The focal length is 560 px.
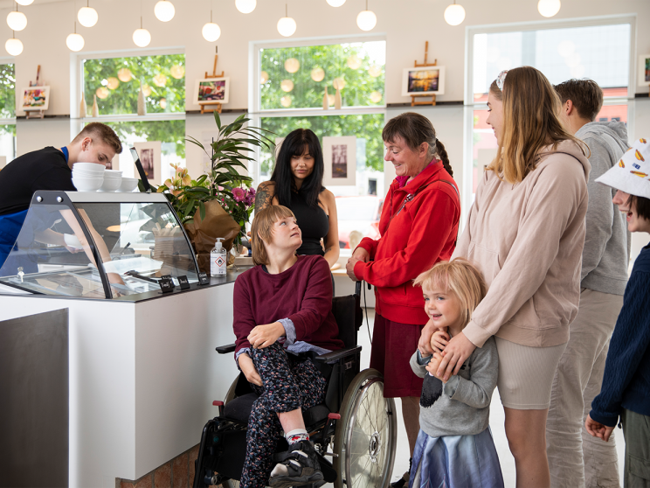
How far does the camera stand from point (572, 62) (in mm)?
5983

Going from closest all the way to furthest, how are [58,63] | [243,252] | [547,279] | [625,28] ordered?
[547,279] → [243,252] → [625,28] → [58,63]

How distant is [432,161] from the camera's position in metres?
2.16

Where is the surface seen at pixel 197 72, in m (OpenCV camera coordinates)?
(-1.59, -2.15, 6.96)

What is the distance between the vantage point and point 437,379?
1.64 meters

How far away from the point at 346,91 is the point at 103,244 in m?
5.20

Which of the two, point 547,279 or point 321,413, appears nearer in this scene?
point 547,279

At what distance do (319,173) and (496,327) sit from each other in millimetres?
1449

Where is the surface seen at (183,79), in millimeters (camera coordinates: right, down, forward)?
(-1846, -2141, 7231)

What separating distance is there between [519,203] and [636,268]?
340 mm

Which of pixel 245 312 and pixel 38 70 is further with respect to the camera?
pixel 38 70

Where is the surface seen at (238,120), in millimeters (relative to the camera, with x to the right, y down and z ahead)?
(-466, -669, 3009)

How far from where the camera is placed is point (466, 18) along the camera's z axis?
6061 mm

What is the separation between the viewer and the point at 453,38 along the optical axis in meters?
6.12

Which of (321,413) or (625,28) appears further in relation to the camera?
(625,28)

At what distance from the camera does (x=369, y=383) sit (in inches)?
82.9

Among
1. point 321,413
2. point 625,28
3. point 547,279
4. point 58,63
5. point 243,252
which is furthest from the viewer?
point 58,63

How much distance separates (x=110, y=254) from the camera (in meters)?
2.02

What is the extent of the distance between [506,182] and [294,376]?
967 mm

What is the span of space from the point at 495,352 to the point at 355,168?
5.27m

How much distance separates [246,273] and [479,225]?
95cm

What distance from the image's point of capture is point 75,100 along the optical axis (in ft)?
24.8

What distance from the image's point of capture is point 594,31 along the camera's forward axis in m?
5.89
